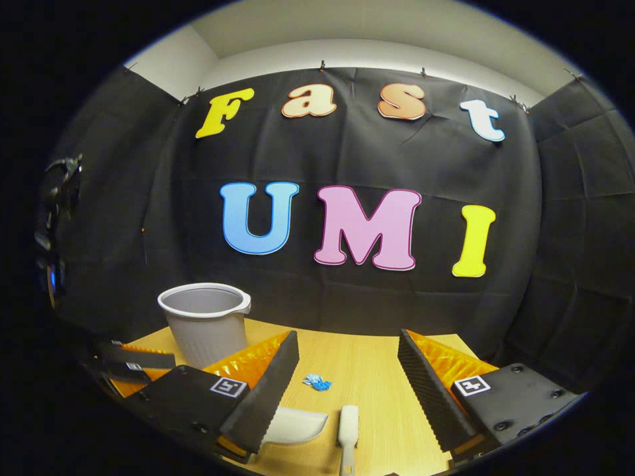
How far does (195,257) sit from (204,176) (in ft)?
1.274

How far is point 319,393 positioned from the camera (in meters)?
0.382

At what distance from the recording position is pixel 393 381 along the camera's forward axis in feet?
1.371

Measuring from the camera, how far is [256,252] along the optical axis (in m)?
0.747

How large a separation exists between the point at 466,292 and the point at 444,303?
0.340ft

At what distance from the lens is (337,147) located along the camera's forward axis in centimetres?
67.5

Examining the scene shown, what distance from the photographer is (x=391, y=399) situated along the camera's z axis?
0.343 m

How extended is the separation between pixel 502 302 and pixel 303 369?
832 mm

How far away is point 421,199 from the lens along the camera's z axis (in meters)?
0.640

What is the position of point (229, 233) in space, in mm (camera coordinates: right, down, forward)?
(-336, -23, 761)

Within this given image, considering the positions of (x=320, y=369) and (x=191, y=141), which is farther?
(x=191, y=141)

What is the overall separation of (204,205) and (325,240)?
52.5 centimetres

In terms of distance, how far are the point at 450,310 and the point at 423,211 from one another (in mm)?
441

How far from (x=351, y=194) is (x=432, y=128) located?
445mm

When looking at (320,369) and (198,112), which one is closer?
(320,369)

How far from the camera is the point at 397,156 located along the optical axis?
644 mm

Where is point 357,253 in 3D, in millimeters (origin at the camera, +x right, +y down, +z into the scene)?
(131, 58, 684)

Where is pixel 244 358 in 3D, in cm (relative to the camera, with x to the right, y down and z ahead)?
(-4.5, 7.9, 10.0)

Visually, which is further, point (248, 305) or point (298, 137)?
point (298, 137)

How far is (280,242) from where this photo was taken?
72.9 cm

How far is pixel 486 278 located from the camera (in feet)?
1.996
